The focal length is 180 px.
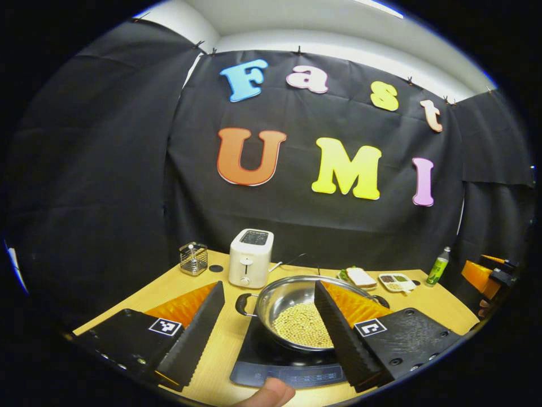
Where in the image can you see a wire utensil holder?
[192,259]

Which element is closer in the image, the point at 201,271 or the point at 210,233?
the point at 201,271

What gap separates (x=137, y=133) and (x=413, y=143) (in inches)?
53.27

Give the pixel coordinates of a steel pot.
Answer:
[281,298]

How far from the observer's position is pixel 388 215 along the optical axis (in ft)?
2.463

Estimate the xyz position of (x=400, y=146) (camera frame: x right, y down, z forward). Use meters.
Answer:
(0.678, -0.343, 0.726)

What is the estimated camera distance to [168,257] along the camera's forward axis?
763 millimetres

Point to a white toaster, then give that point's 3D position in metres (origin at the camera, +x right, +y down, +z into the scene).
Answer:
(251, 257), at (-0.055, 0.170, 0.479)

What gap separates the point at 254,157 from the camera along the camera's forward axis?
79.5 centimetres

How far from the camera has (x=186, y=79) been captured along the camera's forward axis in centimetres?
73.3

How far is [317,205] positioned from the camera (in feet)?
2.601

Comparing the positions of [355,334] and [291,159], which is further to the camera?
[291,159]

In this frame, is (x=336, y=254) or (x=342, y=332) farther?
(x=336, y=254)

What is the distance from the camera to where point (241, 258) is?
48.1 cm

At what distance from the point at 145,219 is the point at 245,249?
0.505m

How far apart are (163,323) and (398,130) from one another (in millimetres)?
1123

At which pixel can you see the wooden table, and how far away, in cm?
[162, 289], 38.5 cm

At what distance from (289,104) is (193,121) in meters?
0.498

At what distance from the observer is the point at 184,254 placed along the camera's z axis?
501mm

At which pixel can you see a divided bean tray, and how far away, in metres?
(396, 280), 0.539 metres

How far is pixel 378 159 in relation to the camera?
0.750m

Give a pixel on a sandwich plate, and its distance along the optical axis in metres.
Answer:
(359,276), 0.564 metres

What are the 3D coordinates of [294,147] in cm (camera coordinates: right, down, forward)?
(10.7, -29.1, 79.1)
